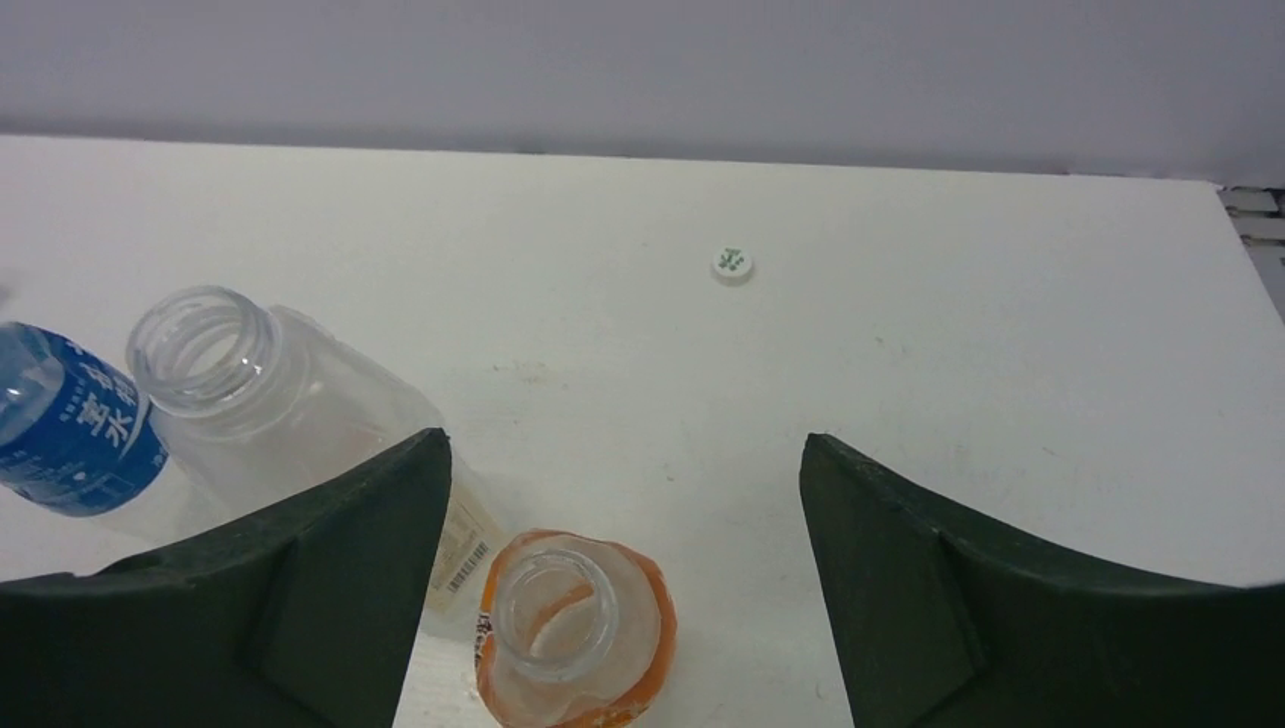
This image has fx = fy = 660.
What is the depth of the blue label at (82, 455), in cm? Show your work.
Physical size ≈ 6.8 cm
Edges: (67, 515), (107, 364)
Size in the image = √((107 - 67)² + (515 - 364)²) = 156 px
Depth = focal length · physical size / size in the image = 660 · 6.8 / 156 = 28.8 cm
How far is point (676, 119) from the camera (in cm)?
51.5
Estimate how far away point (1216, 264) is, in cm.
47.2
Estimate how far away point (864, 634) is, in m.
0.110
